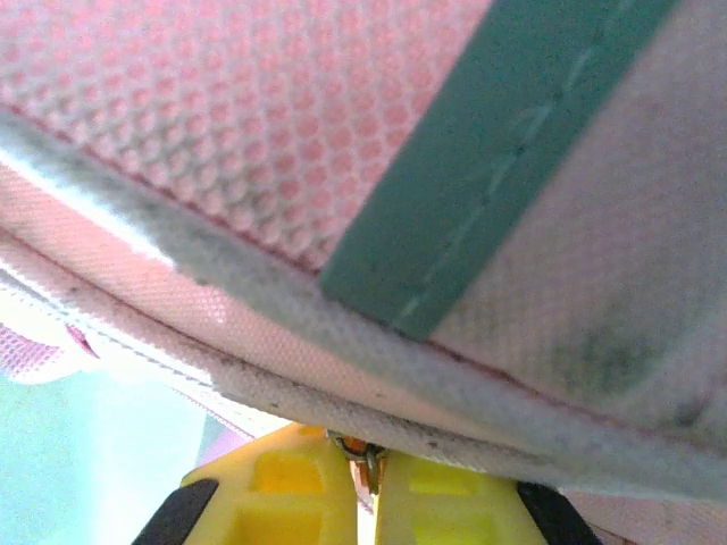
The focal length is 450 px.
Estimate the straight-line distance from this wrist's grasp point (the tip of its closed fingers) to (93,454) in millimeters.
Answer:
196

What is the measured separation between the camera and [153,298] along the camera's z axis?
0.199ft

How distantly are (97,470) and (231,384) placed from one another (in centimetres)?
21.6

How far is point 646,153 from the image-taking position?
2.16 inches

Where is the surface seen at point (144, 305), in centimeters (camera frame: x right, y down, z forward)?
(-3.0, 0.5, 6.2)

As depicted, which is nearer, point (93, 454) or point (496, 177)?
point (496, 177)

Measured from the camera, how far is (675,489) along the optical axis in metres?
0.056

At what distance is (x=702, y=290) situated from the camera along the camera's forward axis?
2.29 inches

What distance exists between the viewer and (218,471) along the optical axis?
67mm

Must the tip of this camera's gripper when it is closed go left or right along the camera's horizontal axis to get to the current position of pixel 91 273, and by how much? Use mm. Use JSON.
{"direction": "left", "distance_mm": 39}

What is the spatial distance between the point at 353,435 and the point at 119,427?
0.641 feet

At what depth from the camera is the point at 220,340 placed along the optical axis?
2.42 inches

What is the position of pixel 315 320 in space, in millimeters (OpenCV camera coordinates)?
(-6, 6, 54)

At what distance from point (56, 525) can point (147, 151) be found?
0.284 meters

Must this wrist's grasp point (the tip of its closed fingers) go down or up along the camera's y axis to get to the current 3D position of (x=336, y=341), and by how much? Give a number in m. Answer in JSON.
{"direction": "up", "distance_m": 0.025}

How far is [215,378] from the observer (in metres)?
0.062

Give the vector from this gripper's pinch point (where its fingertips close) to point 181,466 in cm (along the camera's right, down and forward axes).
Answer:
(-8.2, 5.3, 10.5)

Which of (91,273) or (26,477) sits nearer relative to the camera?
(91,273)

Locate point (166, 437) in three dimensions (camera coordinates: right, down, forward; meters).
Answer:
(-0.088, 0.075, 0.200)

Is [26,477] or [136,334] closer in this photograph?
[136,334]

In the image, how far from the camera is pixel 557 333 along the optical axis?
0.057m

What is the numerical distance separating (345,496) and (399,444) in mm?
10

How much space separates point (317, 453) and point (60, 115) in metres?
0.060

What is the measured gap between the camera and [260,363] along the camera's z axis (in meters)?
0.062
